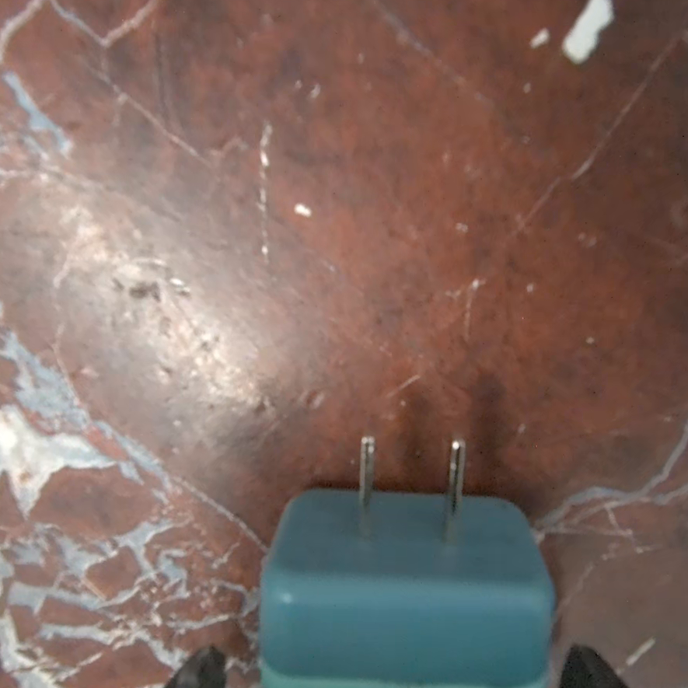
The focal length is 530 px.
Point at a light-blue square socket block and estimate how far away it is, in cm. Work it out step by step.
Position in the image: (404, 618)
Edge pixels: (262, 661), (546, 661)
Size in pixels = 546 − 262 = 284 px
Actual size ≈ 4.2 cm
Depth = focal length × actual size / size in pixels = 530 × 4.2 / 284 = 7.8 cm
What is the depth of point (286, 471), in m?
0.095
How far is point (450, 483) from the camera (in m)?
0.089
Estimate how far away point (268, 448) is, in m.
0.093
